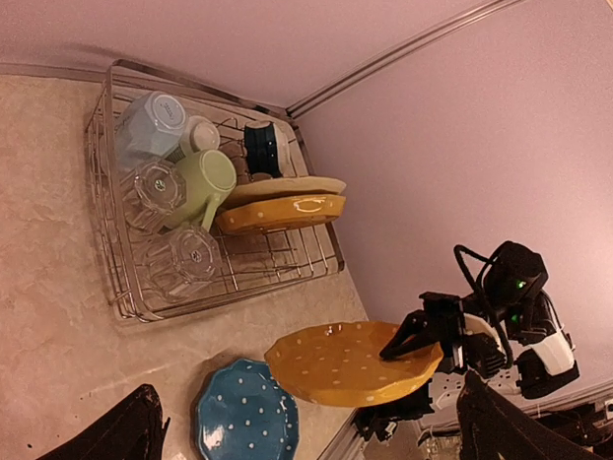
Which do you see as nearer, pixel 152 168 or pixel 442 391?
pixel 152 168

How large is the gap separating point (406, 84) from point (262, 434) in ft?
2.73

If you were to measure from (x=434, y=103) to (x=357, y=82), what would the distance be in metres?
0.22

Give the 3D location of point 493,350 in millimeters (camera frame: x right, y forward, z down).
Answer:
(192, 308, 123)

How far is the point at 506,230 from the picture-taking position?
2.444 feet

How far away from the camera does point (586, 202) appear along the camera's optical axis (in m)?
0.63

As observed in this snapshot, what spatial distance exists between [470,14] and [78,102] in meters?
0.86

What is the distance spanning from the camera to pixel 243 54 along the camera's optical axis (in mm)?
601

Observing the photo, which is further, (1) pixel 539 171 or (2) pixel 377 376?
(1) pixel 539 171

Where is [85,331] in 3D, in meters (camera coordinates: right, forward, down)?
(-0.243, 0.318, 0.111)

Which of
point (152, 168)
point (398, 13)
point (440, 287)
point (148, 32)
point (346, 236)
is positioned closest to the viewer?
point (152, 168)

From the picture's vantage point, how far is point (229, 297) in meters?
0.51

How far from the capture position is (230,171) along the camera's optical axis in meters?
0.42

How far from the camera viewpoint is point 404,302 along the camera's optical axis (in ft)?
2.94

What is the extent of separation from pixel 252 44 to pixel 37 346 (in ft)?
1.91

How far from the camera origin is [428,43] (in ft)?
2.50

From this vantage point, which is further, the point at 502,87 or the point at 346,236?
the point at 346,236

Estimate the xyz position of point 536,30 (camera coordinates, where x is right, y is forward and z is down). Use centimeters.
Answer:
(56.3, 62.2, -49.0)

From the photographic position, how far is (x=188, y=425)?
14.73 inches

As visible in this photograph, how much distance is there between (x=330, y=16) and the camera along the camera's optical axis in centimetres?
56.7

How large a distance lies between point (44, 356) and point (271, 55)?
0.64 meters

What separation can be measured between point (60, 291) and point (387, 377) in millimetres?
354

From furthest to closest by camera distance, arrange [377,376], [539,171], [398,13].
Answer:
[539,171] > [398,13] > [377,376]
